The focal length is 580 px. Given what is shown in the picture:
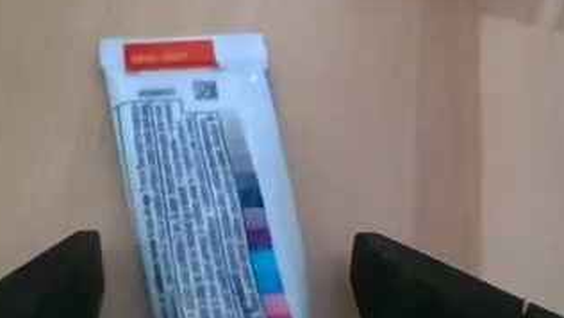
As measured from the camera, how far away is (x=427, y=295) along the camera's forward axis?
85 mm

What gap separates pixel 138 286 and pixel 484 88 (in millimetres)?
79

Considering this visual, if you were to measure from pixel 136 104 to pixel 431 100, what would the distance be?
2.30 inches

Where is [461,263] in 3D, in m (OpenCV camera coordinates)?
(0.031, 0.019, 0.111)

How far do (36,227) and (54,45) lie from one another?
3.8 centimetres

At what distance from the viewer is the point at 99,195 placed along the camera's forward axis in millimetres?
101

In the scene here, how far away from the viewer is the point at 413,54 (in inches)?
4.93

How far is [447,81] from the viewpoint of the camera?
12.4cm

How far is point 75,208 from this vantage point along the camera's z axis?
0.099 m

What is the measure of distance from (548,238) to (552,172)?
0.013 meters

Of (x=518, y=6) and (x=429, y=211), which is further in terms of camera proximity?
(x=518, y=6)

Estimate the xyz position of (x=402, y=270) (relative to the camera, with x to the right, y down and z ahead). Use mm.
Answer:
(18, 17, 91)

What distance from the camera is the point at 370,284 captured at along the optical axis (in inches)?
4.03

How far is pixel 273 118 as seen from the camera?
0.111 metres

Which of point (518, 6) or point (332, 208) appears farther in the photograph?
point (518, 6)

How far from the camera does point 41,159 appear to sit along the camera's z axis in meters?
0.101

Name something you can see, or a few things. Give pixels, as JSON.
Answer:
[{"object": "toothpaste tube", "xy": [206, 256]}]
